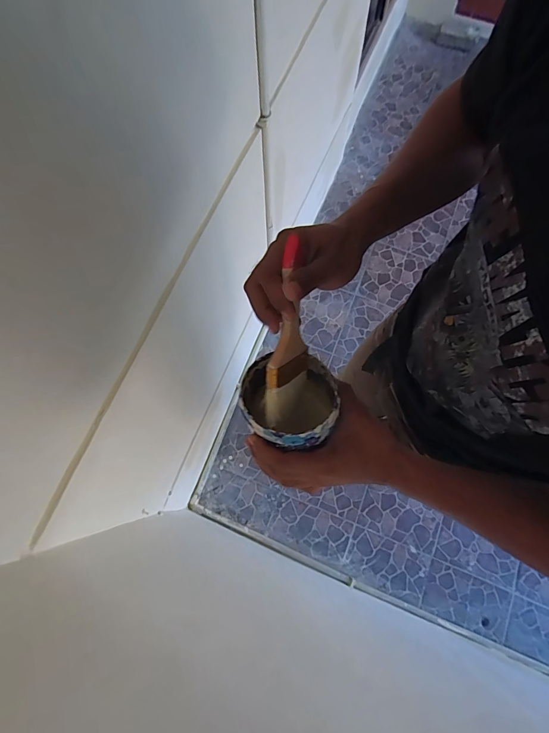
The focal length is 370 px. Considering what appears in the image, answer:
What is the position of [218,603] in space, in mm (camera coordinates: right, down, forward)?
(-179, 751, 1169)

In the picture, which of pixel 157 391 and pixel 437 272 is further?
pixel 157 391

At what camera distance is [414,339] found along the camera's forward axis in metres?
0.478

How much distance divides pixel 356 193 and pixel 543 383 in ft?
5.622

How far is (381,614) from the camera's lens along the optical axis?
1243 millimetres

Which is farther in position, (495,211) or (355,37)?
(355,37)

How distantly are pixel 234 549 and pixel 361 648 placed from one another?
497 millimetres

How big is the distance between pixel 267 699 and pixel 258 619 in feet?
0.688

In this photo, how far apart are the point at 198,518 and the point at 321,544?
1.498ft

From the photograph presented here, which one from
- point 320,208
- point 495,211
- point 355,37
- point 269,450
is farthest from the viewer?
point 320,208

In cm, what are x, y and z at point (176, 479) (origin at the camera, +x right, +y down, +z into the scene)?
(-30.4, 35.0, 114.4)

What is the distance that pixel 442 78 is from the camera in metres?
1.931

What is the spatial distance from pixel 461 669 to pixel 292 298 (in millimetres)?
1368

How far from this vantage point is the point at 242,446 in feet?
4.733

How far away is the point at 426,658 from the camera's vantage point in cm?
113.1

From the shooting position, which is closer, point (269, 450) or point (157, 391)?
point (269, 450)

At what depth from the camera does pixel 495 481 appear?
38.3 centimetres

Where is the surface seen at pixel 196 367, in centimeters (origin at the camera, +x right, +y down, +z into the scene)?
(-25.4, 0.3, 119.3)

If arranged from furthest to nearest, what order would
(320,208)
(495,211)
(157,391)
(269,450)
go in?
(320,208)
(157,391)
(269,450)
(495,211)

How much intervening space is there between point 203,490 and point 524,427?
1.242 metres

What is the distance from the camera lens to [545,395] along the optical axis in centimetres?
25.9

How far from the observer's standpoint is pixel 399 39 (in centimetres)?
196.4

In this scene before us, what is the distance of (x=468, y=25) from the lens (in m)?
1.923
